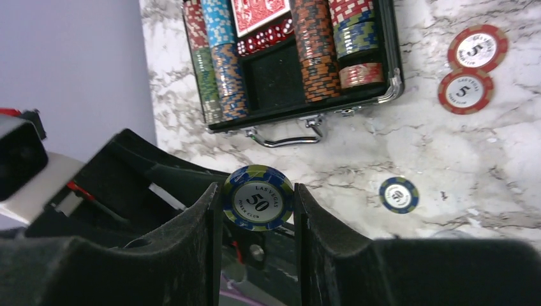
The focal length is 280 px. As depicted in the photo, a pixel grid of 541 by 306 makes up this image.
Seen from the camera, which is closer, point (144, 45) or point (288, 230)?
point (288, 230)

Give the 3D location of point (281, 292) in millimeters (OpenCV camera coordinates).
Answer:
(16, 227, 451)

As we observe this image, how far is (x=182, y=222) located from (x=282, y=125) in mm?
299

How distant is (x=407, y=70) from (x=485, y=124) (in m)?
0.081

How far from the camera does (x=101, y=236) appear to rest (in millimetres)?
175

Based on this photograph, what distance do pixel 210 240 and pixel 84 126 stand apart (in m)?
0.603

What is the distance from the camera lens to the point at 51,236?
0.161m

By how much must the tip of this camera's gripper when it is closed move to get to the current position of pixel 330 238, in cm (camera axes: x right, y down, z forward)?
(2.1, 0.4, -7.4)

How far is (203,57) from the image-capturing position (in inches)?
15.66

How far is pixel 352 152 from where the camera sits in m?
0.319

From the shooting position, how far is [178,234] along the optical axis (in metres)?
0.080

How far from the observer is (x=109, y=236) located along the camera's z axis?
177 millimetres

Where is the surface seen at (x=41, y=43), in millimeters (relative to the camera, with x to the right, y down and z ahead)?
(-422, -203, 502)

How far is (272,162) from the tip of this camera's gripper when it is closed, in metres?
0.259

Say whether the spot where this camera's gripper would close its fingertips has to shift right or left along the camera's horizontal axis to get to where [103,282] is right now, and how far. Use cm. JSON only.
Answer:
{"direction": "left", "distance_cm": 2.1}

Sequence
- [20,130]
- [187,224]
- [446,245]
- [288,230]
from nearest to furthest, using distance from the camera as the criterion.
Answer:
[446,245]
[187,224]
[20,130]
[288,230]

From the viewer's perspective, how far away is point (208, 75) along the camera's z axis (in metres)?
0.399

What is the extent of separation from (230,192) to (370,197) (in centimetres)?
21.8

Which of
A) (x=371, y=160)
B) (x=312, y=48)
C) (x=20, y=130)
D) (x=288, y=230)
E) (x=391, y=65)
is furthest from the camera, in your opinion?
(x=288, y=230)

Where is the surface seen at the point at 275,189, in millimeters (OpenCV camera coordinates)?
(2, 18, 145)

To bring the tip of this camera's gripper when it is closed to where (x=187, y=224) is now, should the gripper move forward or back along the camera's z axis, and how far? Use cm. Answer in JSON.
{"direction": "back", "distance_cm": 6.0}

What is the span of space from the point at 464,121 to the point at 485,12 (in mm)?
87

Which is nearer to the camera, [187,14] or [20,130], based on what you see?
[20,130]

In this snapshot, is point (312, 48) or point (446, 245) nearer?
point (446, 245)

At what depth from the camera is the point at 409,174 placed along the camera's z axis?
0.281 meters

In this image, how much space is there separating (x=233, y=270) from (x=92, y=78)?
48.4 cm

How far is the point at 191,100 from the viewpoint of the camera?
515mm
